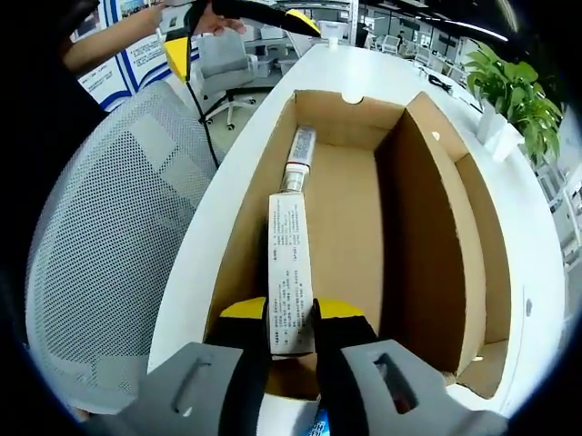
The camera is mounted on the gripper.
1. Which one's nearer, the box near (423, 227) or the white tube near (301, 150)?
The box
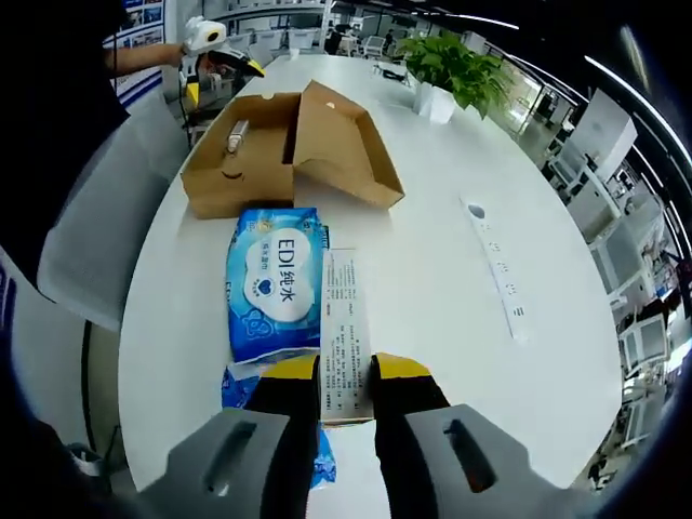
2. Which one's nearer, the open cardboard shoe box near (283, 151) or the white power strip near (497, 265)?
The white power strip
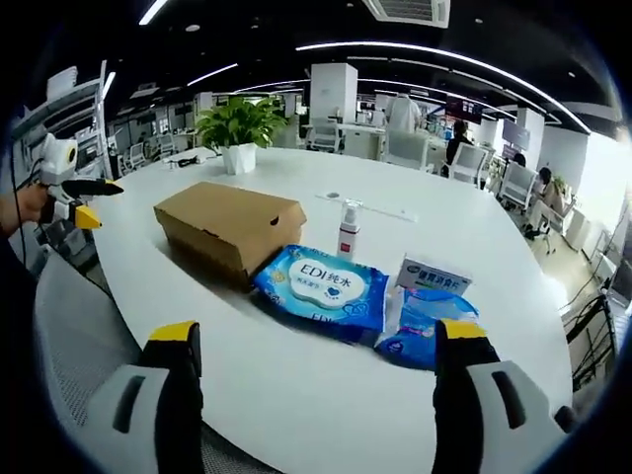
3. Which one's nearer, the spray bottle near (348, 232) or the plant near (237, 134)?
The spray bottle
